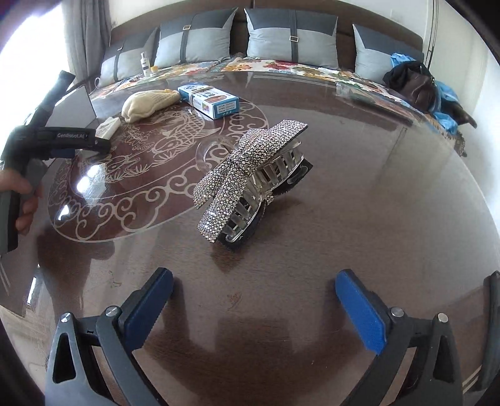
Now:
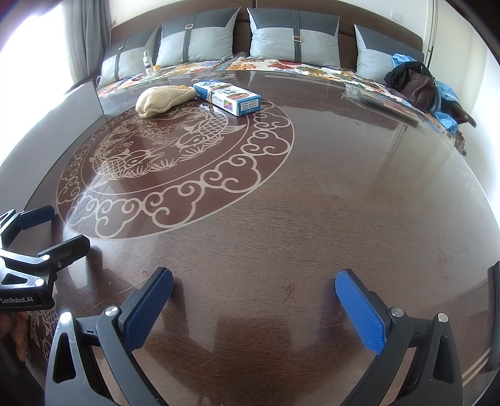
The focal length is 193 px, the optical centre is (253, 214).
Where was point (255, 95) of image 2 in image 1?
[232, 97]
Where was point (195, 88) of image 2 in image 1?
[179, 92]
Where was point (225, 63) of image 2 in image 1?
[221, 64]
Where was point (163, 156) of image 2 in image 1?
[139, 161]
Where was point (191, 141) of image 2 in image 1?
[165, 146]
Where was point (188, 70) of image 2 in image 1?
[184, 72]
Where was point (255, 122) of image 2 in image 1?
[230, 125]
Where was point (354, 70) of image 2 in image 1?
[352, 70]
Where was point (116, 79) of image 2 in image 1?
[115, 80]
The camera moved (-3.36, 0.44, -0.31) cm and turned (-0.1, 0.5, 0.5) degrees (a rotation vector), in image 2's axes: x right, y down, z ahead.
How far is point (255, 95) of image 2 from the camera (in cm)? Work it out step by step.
In image 1: (232, 97)
Lens distortion: too large to triangulate
Depth by eye ~ 22.8 cm
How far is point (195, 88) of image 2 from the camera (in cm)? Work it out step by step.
In image 1: (179, 92)
Lens distortion: too large to triangulate
Depth by eye ~ 27.5 cm
